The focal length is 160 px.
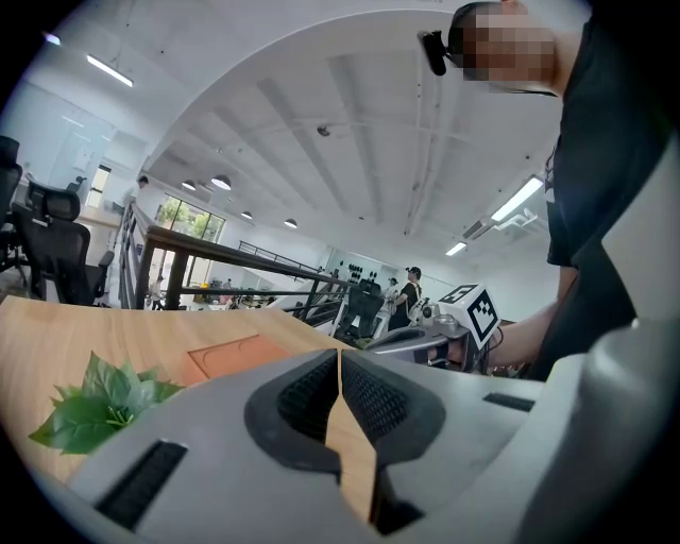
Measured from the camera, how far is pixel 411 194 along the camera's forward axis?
3396 mm

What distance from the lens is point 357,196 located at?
4.922 m

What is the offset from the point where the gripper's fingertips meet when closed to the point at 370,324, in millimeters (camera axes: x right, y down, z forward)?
(450, 718, 2140)

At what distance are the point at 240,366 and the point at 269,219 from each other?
24.722 ft

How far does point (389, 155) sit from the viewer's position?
279.0 cm

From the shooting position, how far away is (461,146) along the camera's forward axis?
67.90 inches

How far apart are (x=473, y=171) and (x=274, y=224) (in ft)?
22.972

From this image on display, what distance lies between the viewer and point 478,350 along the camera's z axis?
155 mm

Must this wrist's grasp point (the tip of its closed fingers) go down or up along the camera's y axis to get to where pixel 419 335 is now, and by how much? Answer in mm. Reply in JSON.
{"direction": "down", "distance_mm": 38}

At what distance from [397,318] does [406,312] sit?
173 millimetres

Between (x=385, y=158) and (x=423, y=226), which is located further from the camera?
(x=423, y=226)

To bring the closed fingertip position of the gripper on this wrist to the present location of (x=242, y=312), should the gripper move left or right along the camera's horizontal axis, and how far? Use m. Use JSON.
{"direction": "left", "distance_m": 0.478}

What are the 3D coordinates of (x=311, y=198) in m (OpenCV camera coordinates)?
(-1.060, -2.907, 5.957)

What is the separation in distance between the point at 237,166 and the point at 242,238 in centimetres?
344.7

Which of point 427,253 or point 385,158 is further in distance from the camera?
point 427,253

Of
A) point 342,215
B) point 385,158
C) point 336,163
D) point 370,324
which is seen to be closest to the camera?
point 370,324

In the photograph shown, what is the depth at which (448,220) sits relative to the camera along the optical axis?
12.412 ft

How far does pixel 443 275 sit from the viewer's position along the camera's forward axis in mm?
5113

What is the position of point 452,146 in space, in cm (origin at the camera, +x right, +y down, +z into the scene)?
(178.5, -198.6, 182.8)

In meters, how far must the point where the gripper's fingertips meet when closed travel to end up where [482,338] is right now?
0.185

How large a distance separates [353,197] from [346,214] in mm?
1241

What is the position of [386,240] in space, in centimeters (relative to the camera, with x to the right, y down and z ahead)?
(181.1, -119.1, 593.4)

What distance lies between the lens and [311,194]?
5709 millimetres

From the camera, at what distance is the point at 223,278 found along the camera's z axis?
21.771 feet

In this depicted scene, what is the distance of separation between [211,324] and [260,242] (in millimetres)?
7049

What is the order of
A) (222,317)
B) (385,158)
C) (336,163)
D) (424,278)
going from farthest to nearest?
1. (424,278)
2. (336,163)
3. (385,158)
4. (222,317)

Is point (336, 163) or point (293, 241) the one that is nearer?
point (336, 163)
